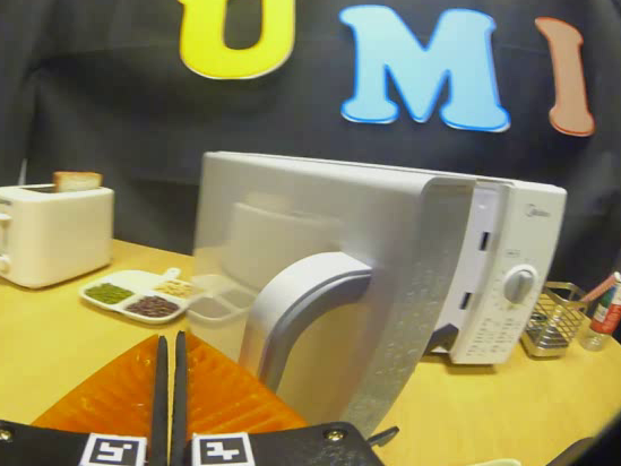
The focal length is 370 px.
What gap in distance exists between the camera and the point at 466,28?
2.022ft

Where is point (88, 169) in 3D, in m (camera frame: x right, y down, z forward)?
(-0.529, -0.174, 0.766)

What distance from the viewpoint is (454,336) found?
406 mm

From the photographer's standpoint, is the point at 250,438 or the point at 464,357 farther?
the point at 464,357

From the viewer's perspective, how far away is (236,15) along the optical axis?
0.683m

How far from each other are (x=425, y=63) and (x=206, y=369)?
73.1cm

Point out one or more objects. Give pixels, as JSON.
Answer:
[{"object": "bottle", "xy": [620, 284]}]

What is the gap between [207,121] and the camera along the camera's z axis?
2.388 ft

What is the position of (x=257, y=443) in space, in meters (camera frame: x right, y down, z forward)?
(-0.007, 0.056, 0.072)

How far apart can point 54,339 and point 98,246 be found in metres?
0.257

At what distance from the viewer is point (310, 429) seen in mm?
80

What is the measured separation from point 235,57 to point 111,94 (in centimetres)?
32.5

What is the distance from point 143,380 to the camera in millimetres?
100

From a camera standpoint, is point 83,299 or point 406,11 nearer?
point 83,299

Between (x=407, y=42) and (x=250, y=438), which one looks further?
(x=407, y=42)

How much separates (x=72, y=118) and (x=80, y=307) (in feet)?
2.086

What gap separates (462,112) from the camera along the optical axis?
2.143 ft

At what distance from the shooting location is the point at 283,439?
0.075 metres
